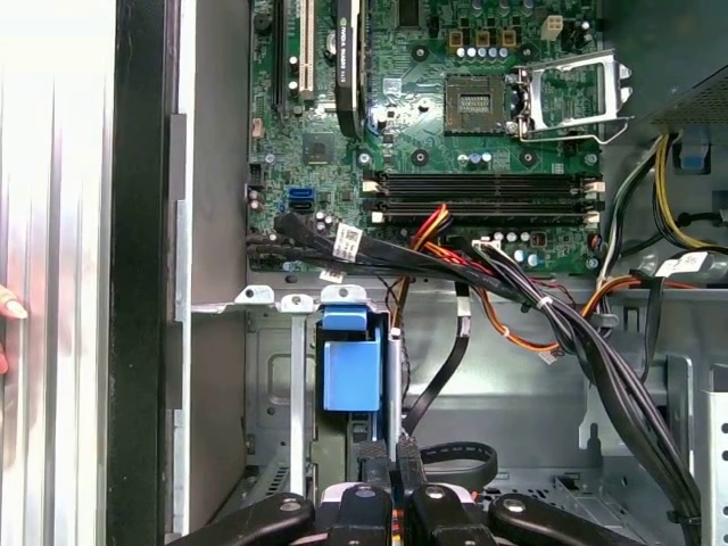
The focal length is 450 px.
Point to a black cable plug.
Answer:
(395, 468)

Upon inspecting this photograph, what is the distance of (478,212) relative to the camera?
30.0 centimetres

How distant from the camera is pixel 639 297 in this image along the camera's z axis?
25.8 cm

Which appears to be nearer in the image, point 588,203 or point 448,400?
point 588,203

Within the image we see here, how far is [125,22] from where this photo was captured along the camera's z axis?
0.523ft

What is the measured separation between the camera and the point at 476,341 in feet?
1.072

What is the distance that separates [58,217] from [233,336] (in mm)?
171

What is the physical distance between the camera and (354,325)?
16.9cm

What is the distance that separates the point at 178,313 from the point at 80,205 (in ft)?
0.773

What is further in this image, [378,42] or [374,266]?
[378,42]

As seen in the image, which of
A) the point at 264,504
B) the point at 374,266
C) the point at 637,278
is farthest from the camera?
the point at 637,278

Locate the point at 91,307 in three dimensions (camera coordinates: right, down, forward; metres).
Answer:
(-0.201, 0.022, 0.334)

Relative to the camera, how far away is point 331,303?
17.2 centimetres

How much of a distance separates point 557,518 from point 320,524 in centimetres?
5.3

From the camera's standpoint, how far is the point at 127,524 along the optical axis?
15.5 centimetres

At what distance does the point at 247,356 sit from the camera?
324 mm

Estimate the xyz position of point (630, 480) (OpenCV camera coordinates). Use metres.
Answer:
(0.167, 0.126, 0.277)

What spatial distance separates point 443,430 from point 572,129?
0.229 m
